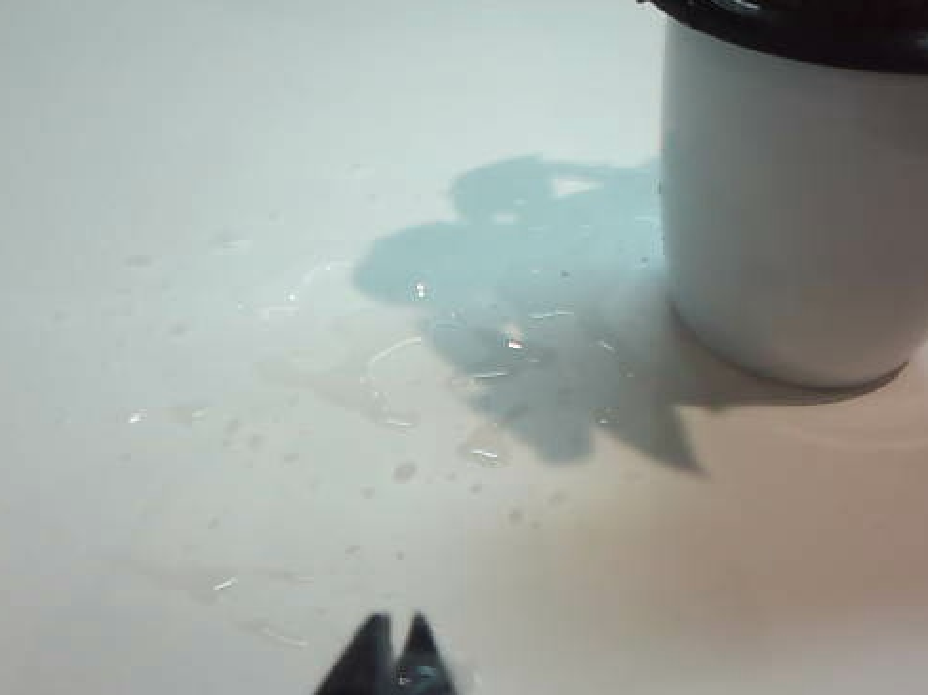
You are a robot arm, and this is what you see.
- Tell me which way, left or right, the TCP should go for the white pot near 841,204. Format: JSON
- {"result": "right"}
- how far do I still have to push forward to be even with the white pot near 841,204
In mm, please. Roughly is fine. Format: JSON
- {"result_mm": 152}
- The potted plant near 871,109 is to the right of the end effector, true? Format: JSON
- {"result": true}
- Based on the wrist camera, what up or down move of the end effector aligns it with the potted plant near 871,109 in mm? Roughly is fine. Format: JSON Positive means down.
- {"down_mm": -19}
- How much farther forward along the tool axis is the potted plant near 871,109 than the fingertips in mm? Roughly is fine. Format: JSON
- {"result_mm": 141}
